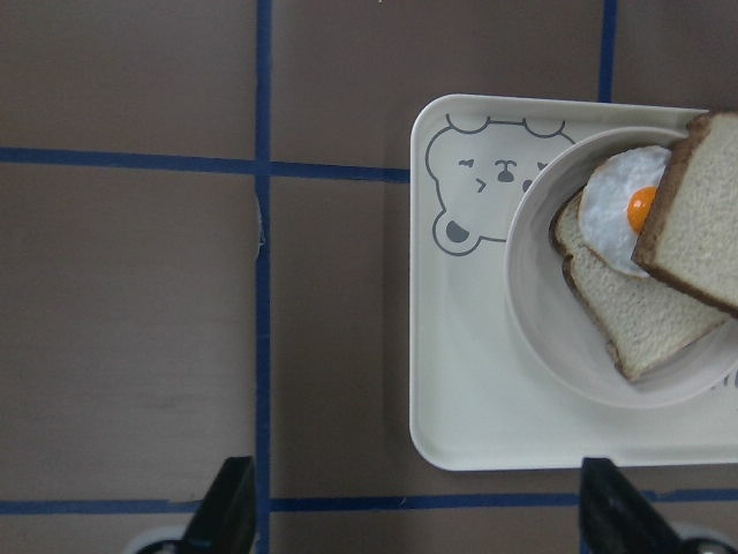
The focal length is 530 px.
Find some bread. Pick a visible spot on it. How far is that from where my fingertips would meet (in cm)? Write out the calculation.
Where the fingertips would meet: at (413, 470), depth ~ 16.0 cm
Bread: at (647, 320), depth ~ 36.8 cm
Ahead = object depth - fingertip depth = 36.8 - 16.0 = 20.8 cm
Right of the fingertips ~ 17.7 cm
Down from the fingertips ~ -2.8 cm
Distance = sqrt(ahead**2 + right**2 + down**2) = sqrt(20.8**2 + 17.7**2 + (-2.8)**2) = 27.5 cm
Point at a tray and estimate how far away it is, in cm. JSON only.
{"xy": [488, 409], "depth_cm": 40.2}
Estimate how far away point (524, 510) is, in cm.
41.2
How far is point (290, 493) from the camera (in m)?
0.399
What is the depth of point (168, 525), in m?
0.394
